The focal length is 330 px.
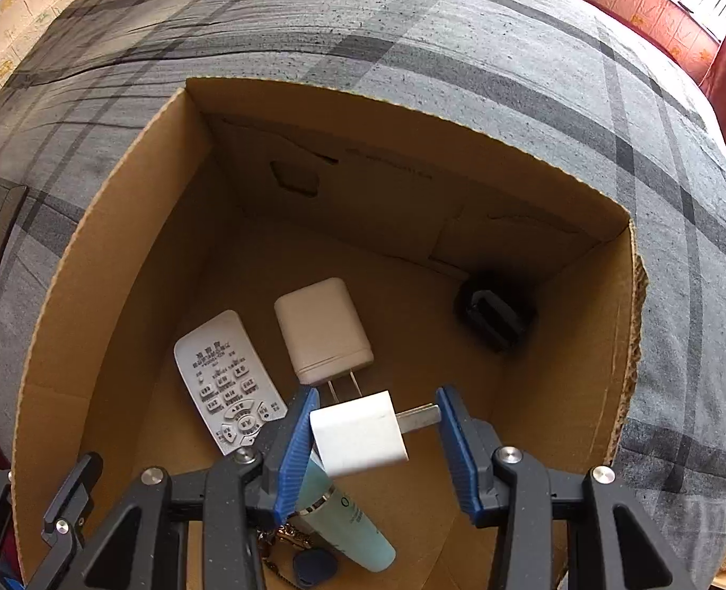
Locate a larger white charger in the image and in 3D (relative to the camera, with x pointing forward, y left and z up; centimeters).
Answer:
[324, 334], at (16.6, 2.0, -2.0)

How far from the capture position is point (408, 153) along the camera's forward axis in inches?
4.90

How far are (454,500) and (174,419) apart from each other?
0.18m

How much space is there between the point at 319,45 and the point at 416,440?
38.2cm

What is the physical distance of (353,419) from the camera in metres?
0.10

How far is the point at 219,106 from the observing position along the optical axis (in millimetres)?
126

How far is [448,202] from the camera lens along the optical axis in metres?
0.14

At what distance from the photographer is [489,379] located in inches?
7.31

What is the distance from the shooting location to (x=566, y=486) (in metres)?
0.06

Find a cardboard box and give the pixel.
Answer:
[93,281]

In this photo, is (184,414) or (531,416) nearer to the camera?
(531,416)

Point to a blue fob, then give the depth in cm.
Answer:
(313, 567), 14.5 cm

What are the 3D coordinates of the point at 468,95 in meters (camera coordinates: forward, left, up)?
(0.256, -0.097, 0.190)

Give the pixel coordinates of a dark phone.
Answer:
(0,236)

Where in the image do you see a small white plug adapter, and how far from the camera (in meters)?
(358, 440), 0.095 meters

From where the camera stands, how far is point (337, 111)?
0.12 meters

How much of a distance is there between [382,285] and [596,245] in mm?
126

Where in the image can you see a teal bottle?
(347, 525)

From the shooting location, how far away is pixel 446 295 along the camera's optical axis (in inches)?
7.89

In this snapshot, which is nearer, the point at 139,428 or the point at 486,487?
the point at 486,487

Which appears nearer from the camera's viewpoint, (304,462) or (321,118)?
(304,462)

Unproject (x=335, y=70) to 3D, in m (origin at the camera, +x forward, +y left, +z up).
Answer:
(0.264, 0.029, 0.220)

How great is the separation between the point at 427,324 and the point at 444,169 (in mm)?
99
